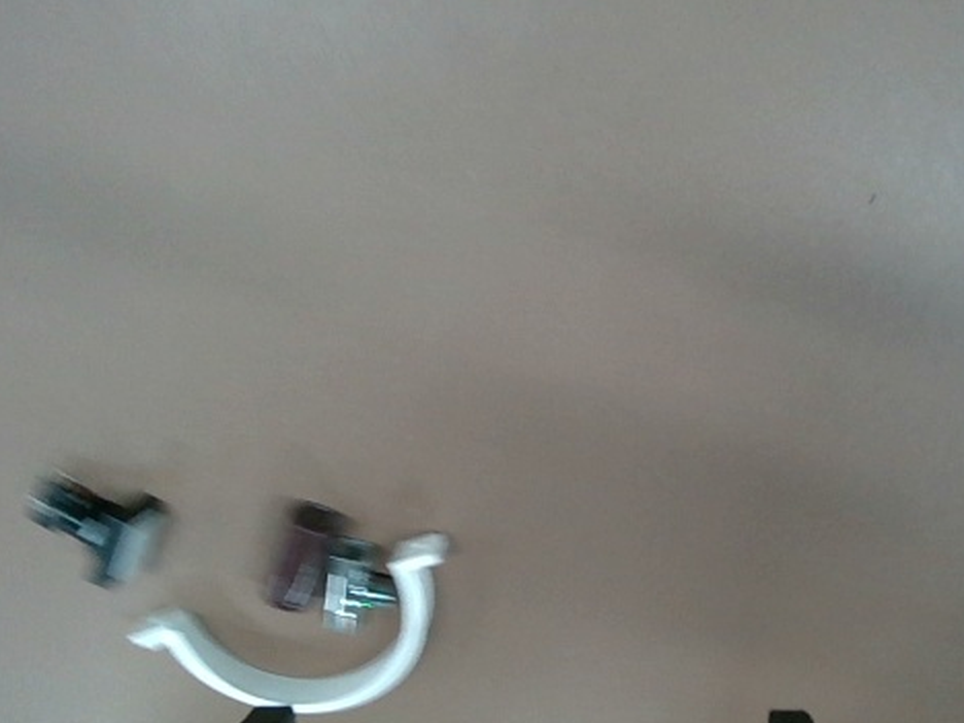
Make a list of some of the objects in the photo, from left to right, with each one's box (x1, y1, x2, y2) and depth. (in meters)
1. black metal connector: [29, 476, 169, 587]; 0.454 m
2. white curved plastic handle: [128, 533, 449, 715]; 0.490 m

